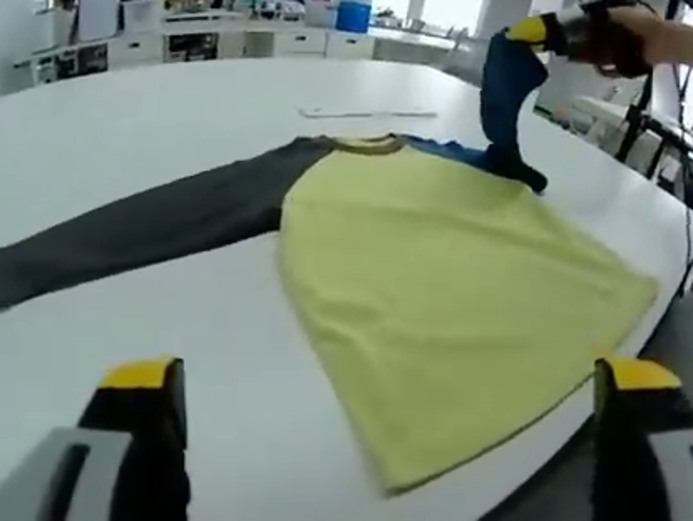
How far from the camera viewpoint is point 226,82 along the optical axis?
71.1cm

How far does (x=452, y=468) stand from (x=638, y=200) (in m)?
0.65

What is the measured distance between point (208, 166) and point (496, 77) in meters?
0.37

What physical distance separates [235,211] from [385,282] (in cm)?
16.0

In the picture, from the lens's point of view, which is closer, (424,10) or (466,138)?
(466,138)

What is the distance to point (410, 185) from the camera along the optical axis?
1.350ft

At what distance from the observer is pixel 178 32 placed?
1.82 meters

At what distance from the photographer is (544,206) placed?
1.374 feet

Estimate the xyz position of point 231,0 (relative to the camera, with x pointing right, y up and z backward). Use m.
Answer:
(-2.154, 4.343, -4.652)

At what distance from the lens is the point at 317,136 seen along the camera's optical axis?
50.8 cm

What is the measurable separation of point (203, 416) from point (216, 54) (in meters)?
5.23

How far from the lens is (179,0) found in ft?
13.46

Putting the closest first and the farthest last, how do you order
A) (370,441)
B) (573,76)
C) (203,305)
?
1. (370,441)
2. (203,305)
3. (573,76)

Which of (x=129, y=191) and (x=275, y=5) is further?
(x=275, y=5)

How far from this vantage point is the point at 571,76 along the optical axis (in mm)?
3868

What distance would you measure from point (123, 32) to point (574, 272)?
2581mm

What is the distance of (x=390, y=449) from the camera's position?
7.05 inches

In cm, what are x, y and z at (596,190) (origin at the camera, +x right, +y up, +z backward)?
(44.5, 11.4, -50.6)

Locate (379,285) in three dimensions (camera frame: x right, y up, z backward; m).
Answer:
(0.026, -0.020, -0.279)

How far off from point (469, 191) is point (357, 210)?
0.16 meters

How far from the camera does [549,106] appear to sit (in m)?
4.34

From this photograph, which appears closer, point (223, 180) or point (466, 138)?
point (223, 180)

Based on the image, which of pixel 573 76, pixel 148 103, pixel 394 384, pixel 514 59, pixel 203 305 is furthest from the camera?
pixel 573 76
